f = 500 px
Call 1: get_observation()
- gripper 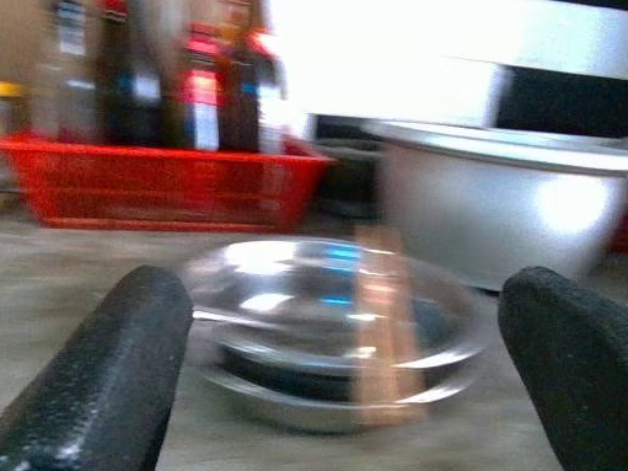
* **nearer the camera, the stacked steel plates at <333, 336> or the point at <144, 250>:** stacked steel plates at <333, 336>
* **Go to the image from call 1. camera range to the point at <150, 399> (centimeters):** 7
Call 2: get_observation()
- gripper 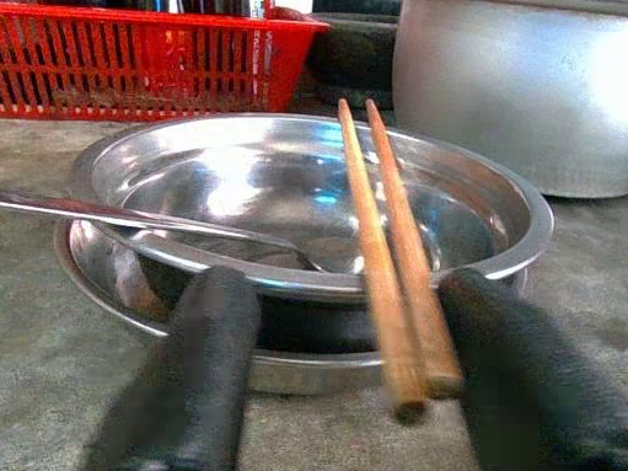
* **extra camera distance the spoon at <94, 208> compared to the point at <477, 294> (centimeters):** 6
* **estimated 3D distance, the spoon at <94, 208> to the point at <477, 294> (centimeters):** 11
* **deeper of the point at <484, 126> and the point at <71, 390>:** point at <484, 126>
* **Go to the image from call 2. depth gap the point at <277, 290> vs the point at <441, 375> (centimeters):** 5
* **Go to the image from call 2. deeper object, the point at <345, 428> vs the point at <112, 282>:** point at <112, 282>
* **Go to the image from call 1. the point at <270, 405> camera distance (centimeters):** 22
